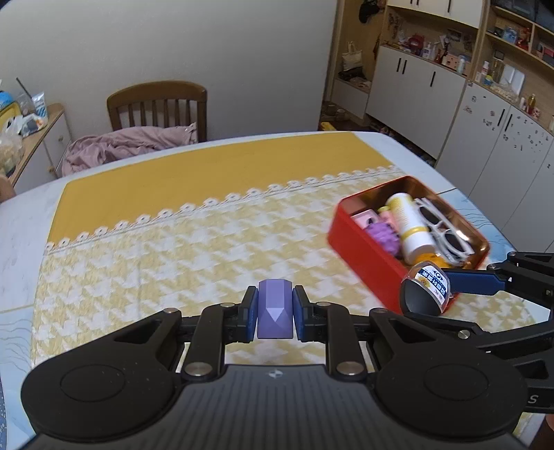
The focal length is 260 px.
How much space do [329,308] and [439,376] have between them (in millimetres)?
60

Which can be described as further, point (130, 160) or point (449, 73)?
point (449, 73)

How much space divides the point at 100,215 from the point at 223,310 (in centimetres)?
35.5

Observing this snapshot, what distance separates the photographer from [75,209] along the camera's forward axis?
347mm

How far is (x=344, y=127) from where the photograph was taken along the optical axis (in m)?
2.48

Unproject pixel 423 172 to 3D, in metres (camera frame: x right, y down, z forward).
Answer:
(0.352, -0.138, 0.528)

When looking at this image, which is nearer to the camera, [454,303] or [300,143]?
[454,303]

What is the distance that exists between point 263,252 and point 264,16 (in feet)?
3.60

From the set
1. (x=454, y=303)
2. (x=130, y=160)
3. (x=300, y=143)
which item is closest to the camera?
(x=454, y=303)

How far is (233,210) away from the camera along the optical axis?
1.225 feet

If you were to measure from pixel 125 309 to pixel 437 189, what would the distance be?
0.60 m

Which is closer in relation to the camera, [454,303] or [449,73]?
[454,303]

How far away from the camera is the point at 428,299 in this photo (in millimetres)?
146

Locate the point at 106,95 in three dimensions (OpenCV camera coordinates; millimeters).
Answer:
(-695, -562, 798)

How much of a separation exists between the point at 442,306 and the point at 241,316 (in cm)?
13.5

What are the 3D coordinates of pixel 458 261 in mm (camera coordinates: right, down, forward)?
(256, 43, 293)

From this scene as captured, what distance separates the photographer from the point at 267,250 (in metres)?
0.33

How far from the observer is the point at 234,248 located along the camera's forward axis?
326 mm

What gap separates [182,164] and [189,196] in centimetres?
10.0

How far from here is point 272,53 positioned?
3.270 feet

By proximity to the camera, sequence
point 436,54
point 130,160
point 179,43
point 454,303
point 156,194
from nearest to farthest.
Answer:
point 454,303 → point 156,194 → point 130,160 → point 179,43 → point 436,54

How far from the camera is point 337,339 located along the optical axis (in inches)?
2.96

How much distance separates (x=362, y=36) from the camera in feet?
7.44
